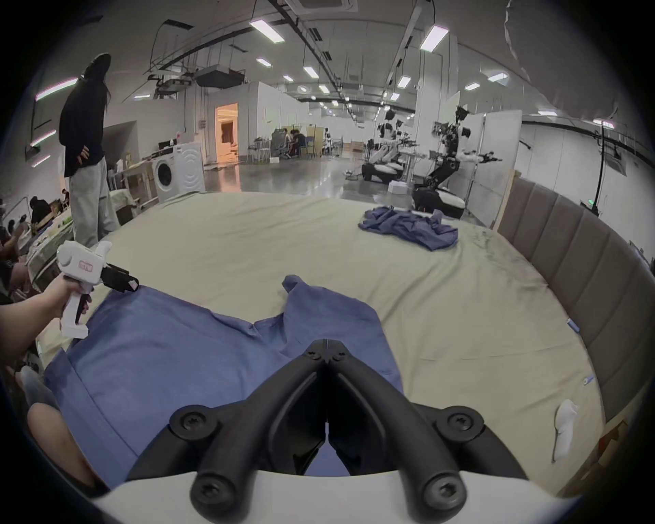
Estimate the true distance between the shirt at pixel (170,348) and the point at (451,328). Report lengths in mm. 500 millimetres.
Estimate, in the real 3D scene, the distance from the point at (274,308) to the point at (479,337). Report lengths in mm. 402 millimetres.
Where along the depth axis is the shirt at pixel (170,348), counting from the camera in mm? 226 millimetres.
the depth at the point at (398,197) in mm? 2905 millimetres.
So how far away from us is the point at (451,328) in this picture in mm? 311 millimetres.
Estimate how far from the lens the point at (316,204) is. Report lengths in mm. 820 millimetres.
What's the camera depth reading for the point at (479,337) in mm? 287 millimetres.
